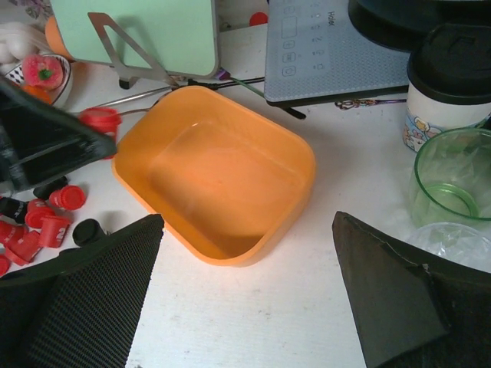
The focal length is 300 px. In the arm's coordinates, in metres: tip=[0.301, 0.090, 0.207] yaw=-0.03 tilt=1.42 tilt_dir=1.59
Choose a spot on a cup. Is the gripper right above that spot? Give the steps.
Cup: pixel (450, 178)
Spot straight below the gripper: (296, 297)
Gap right in the picture ≈ 0.171 m
Gap up in the picture ≈ 0.105 m
Picture right, in the arm's axes = (cos(yaw), sin(yaw)) = (cos(-0.03), sin(-0.03)) = (1.000, -0.030)
Picture up, in the arm's axes = (-sin(yaw), cos(yaw)) = (0.030, 1.000)
Move = gap right * picture right + gap up * picture up = 0.171 * (1.000, -0.030) + 0.105 * (0.030, 1.000) = (0.174, 0.100) m
Goal = tip + move = (0.301, 0.090) + (0.174, 0.100) = (0.475, 0.190) m
Distance to move = sqrt(0.174^2 + 0.100^2) = 0.201 m
Lined up (within 0.02 m)? 0.201 >= 0.02, so no
